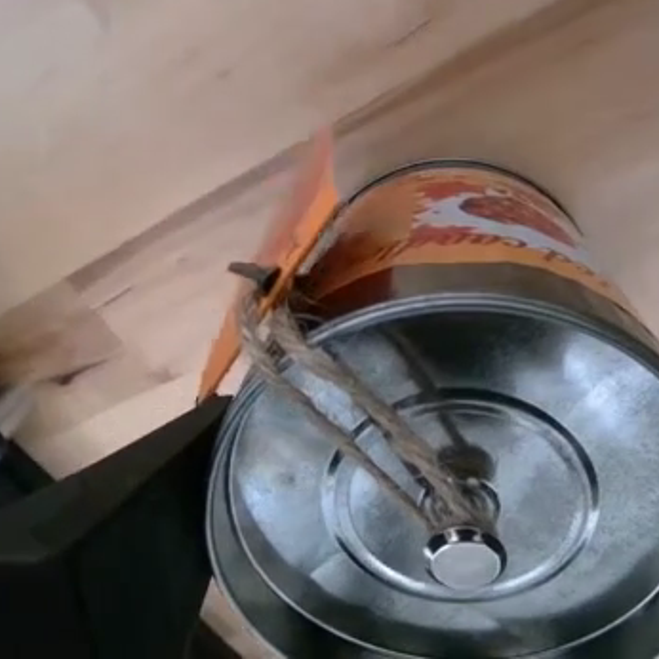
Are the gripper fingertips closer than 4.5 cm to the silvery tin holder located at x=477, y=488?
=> Yes
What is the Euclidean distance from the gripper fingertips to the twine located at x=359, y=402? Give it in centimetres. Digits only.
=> 3.4
